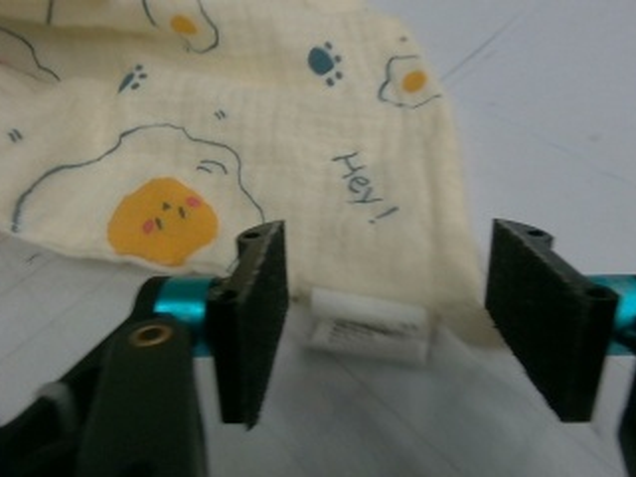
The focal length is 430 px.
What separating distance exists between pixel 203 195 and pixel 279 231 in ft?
0.144

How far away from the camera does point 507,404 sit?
0.106 metres

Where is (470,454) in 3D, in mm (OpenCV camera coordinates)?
(36, 51, 101)

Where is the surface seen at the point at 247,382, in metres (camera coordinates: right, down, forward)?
(-0.011, 0.024, 0.072)

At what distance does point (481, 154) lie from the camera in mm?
150

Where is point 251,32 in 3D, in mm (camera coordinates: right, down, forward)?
(-25, -77, 162)

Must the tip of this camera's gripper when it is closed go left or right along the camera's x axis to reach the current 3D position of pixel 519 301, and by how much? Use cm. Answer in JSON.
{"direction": "right", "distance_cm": 2.4}

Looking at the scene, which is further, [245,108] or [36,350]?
[245,108]

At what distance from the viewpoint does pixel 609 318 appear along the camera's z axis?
63 mm

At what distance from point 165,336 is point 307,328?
54 millimetres

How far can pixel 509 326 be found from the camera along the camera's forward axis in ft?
0.279

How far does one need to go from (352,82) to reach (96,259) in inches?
4.19

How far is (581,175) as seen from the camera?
14.1 centimetres

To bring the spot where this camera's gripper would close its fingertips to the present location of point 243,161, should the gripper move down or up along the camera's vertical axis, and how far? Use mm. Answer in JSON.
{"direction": "up", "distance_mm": 31}

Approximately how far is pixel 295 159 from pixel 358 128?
2.6 cm

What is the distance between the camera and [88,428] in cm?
5.1

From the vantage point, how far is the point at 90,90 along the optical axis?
0.541 ft

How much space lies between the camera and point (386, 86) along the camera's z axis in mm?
161

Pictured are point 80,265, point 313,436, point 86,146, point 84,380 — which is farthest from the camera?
point 86,146

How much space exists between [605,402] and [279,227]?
0.091 meters

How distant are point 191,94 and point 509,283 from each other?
131 mm

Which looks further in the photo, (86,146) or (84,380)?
(86,146)

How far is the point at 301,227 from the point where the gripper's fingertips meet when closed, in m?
0.023

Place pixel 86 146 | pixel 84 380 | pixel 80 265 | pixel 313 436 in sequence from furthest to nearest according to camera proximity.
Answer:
1. pixel 86 146
2. pixel 80 265
3. pixel 313 436
4. pixel 84 380

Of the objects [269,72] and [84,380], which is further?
[269,72]

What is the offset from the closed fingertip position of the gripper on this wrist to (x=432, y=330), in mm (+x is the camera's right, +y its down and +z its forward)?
(16, 19, 4)

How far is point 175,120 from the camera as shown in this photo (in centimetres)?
15.5
